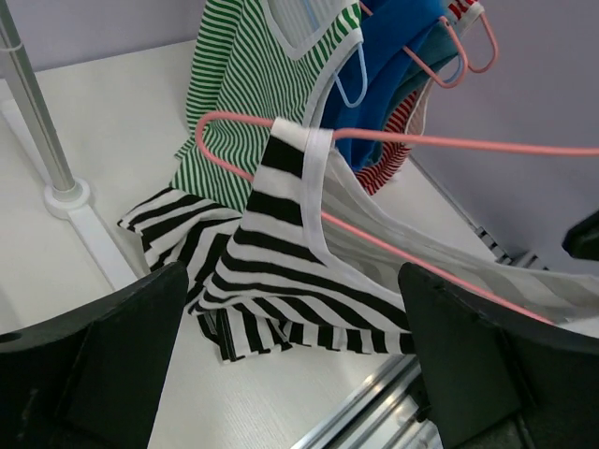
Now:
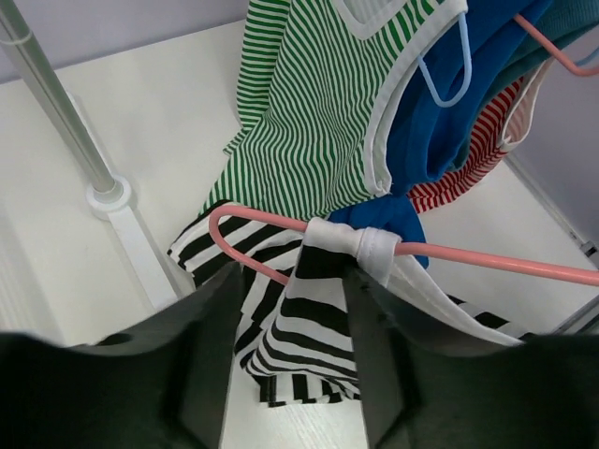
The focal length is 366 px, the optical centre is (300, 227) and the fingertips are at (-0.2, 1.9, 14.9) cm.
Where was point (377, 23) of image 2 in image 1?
[305, 48]
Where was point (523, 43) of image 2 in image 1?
[410, 66]
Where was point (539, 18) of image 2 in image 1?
[418, 49]
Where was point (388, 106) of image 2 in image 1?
[316, 110]
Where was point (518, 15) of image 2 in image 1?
[404, 46]
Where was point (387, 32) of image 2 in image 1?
[311, 54]
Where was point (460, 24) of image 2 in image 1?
[359, 50]
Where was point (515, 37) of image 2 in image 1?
[404, 62]
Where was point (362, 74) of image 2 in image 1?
[296, 87]
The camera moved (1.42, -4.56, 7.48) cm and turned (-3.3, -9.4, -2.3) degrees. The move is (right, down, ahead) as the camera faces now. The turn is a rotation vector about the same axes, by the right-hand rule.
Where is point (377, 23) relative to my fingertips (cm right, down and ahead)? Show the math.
Match in image 1: (305, 48)
Lens distortion: small
Corrected for the turn = (305, 48) rotated by (3.3, 9.4, 2.3) degrees = (375, 19)
Disparity in y = 19 - 23 = -4 px, too small to triangulate
Depth by eye: about 28.0 cm
Right of the camera: about 5.9 cm
Down from the camera: about -15.8 cm
From the fingertips = (right, down, depth) - fingertips = (5.9, -15.8, 28.0) - (-0.2, 1.9, 14.9) = (6.1, -17.7, 13.1) cm
Is that point where the fingertips would close? no
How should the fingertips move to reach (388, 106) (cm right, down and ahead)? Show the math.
Match in image 1: (316, 110)
Lens distortion: small
Corrected for the turn = (316, 110) rotated by (3.3, 9.4, 2.3) degrees = (384, 85)
Disparity in y = 85 - 106 = -21 px
Pixels from centre = 85 - 227 = -142 px
Depth = (focal length * move down - pixels from centre * move ahead) / disparity = (366 * (-4.56) - (-142) * 7.48) / (-21) = (-1668.96 - (-1062.16)) / (-21) = -606.8 / (-21) = 28.9 cm
Right of the camera = (x - centre x) * depth / focal length = (388 - 300) * 28.9 / 366 = 6.9 cm
Down from the camera = (y - centre y) * depth / focal length = (106 - 227) * 28.9 / 366 = -9.6 cm
From the fingertips = (right, down, depth) - fingertips = (6.9, -9.6, 28.9) - (-0.2, 1.9, 14.9) = (7.1, -11.5, 14.0) cm
Is that point where the fingertips would close? no
